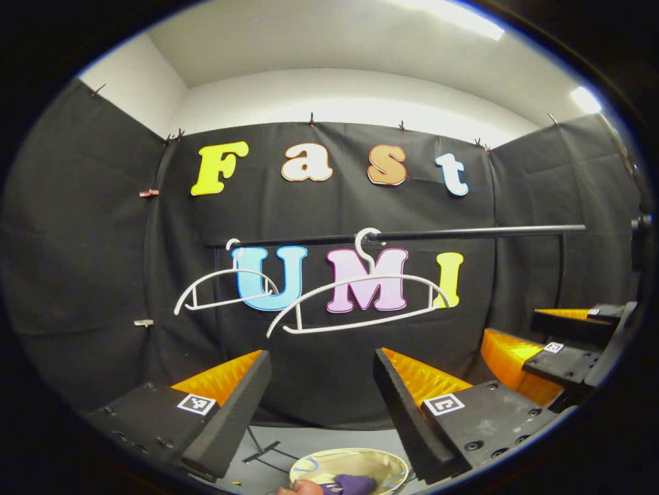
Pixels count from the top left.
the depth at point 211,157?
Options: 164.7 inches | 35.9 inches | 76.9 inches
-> 35.9 inches
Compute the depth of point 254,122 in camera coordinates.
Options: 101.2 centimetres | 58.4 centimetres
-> 101.2 centimetres
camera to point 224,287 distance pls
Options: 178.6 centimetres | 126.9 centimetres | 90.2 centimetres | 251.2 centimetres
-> 90.2 centimetres
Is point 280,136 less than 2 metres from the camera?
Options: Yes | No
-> Yes
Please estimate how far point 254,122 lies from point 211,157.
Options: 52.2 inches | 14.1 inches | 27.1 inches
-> 14.1 inches
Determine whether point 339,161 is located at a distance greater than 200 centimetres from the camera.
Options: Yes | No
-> No
